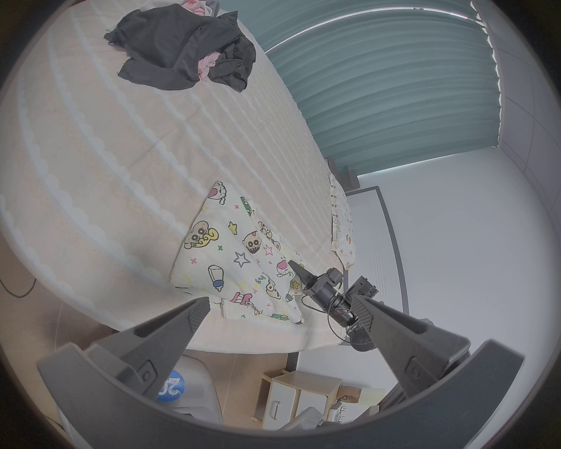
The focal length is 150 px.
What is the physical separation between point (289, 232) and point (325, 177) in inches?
33.24

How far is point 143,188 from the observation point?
0.16 meters

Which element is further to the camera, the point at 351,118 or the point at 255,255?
the point at 351,118

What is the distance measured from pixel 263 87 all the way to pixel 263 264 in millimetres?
761

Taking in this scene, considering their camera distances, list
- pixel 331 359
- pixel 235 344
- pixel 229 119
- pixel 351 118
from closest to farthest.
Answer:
pixel 235 344 → pixel 229 119 → pixel 331 359 → pixel 351 118

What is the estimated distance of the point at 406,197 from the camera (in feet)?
3.98

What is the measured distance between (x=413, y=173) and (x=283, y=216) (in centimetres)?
180.7

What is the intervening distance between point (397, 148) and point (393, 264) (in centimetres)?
130.8

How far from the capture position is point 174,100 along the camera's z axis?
20.1 cm

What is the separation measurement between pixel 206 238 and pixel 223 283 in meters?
0.07

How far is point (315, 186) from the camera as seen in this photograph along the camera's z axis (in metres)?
0.86

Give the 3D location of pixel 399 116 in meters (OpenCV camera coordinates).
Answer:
(1.202, -1.075, 1.050)

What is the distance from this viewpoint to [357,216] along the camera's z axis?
1.39m

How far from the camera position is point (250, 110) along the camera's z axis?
0.42m

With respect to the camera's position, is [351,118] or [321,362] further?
[351,118]

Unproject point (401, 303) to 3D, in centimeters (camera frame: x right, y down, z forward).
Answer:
(82.4, 53.0, 77.1)

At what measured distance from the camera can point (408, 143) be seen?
123.8 centimetres

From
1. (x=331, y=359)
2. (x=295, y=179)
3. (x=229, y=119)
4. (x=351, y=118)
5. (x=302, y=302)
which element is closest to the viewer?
(x=229, y=119)

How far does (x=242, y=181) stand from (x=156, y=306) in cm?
29.1

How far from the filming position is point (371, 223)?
49.98 inches

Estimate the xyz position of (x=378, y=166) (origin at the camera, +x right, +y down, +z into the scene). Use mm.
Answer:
(1222, -710, 1586)

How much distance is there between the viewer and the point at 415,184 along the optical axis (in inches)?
48.24
